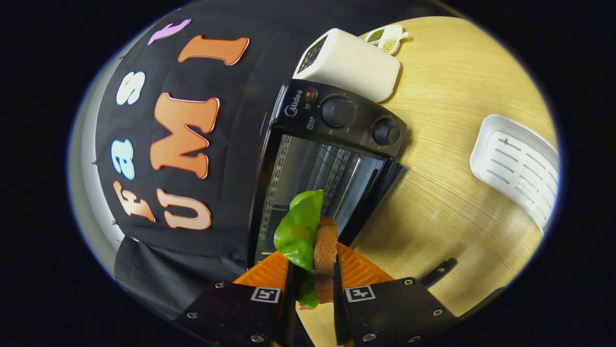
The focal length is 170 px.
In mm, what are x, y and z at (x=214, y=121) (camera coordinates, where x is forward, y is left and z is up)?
(534, 350, 223)

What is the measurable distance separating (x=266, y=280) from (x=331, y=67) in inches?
11.03

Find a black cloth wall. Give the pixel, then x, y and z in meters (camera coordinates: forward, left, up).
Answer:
(234, 152), at (0.618, 0.289, 0.094)

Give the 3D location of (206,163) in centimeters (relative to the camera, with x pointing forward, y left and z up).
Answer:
(60.6, 41.6, 4.7)

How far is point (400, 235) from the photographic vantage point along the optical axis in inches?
7.96

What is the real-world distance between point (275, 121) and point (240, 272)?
121.4 centimetres

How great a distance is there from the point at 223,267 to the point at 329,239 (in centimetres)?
122.2

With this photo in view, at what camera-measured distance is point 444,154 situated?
0.164 metres

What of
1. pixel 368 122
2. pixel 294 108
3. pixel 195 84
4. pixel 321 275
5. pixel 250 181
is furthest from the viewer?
pixel 250 181

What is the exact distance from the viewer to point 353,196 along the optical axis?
258 millimetres

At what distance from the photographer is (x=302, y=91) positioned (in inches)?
5.50

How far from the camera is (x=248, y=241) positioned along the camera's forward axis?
0.670 feet

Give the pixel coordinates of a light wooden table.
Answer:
(456, 137)

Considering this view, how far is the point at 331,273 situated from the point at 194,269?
4.491ft

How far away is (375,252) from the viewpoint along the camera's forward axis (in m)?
0.232

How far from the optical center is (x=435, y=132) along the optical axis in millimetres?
179

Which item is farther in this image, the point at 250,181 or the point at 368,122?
the point at 250,181

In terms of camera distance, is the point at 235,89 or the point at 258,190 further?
the point at 235,89

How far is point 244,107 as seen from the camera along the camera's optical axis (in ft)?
1.778
